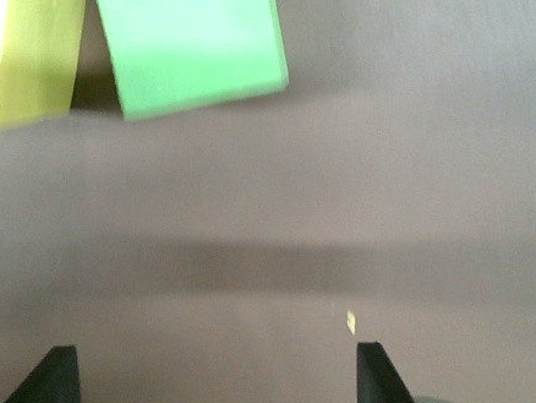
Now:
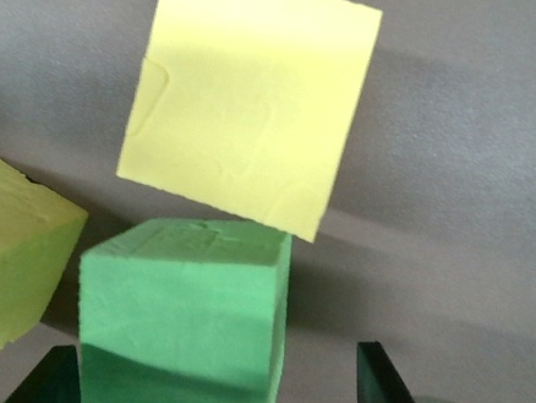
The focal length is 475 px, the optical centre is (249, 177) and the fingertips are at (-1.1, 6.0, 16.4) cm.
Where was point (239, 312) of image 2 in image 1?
out of view
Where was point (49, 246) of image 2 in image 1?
[59, 8]
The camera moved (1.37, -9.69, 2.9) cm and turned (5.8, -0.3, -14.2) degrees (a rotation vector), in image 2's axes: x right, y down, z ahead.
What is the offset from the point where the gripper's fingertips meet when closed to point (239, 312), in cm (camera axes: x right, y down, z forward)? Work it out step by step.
In image 1: out of view, so can't triangulate
Depth ≈ 13.4 cm
Right of the camera = (x - centre x) × depth / focal length = (239 - 249) × 13.4 / 475 = -0.3 cm
Down from the camera = (y - centre y) × depth / focal length = (312 - 177) × 13.4 / 475 = 3.8 cm
Offset = (right, down, depth) - fingertips = (-0.3, 3.8, 13.4) - (-1.1, 6.0, 16.4) = (0.8, -2.2, -3.0) cm
Would closing now pinch that exact spot? no
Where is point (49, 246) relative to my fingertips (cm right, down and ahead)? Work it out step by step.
In image 1: (59, 8)
Lens distortion: small
With the camera's turn undone = (59, 8) rotated by (-5.8, 0.3, 14.2) degrees = (108, 21)
Parallax in y = 21 - 246 = -225 px
Pixels from centre = 21 - 177 = -156 px
Depth = (focal length × move down - pixels from centre × move ahead) / parallax = (475 × (-9.69) - (-156) × 2.9) / (-225) = (-4602.75 - (-452.4)) / (-225) = -4150.35 / (-225) = 18.4 cm
Right of the camera = (x - centre x) × depth / focal length = (49 - 249) × 18.4 / 475 = -7.7 cm
Down from the camera = (y - centre y) × depth / focal length = (246 - 177) × 18.4 / 475 = 2.7 cm
Offset = (right, down, depth) - fingertips = (-7.7, 2.7, 18.4) - (-1.1, 6.0, 16.4) = (-6.6, -3.3, 2.0) cm
Would closing now pinch that exact spot? no
